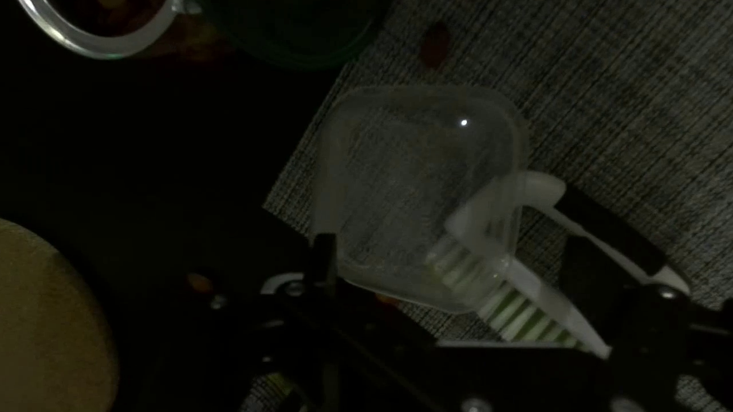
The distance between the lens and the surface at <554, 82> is seventeen centimetres.
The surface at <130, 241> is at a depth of twenty-seven centimetres.
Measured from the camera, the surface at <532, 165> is eighteen centimetres away.
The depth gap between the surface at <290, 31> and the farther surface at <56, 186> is twelve centimetres.
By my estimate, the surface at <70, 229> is twenty-eight centimetres from the camera.
